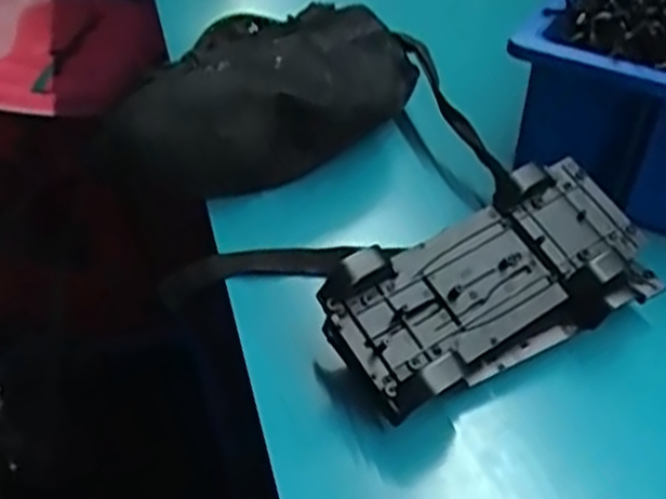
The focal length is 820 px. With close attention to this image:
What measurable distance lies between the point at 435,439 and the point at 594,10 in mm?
319

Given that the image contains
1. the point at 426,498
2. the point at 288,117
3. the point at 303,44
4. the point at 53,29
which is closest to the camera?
the point at 426,498

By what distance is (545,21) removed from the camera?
1.846 feet

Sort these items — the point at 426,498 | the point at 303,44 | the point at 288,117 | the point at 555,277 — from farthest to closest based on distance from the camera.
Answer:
the point at 303,44
the point at 288,117
the point at 555,277
the point at 426,498

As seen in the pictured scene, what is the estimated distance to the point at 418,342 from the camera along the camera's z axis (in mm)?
424

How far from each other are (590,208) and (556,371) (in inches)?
4.08

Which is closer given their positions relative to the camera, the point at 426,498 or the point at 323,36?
the point at 426,498

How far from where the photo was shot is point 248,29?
613 mm

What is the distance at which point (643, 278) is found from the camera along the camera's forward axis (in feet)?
1.605

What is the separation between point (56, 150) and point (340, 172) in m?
0.654

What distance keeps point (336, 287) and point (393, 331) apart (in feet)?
0.122

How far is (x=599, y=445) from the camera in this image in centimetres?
42.8

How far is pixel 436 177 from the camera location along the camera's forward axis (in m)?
0.647

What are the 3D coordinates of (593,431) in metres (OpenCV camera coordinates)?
(0.137, 0.096, 0.435)

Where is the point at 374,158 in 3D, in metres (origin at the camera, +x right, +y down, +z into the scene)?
(0.032, -0.069, 0.626)

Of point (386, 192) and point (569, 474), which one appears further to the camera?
point (386, 192)

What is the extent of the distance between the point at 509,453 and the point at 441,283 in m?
0.096

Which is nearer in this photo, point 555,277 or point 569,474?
point 569,474

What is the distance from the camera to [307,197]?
1.957 ft

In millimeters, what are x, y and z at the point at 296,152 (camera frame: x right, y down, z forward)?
(-25, -66, 564)

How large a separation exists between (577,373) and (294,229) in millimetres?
231

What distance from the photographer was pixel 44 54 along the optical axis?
1.300 meters

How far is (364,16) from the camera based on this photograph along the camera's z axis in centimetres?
69.2
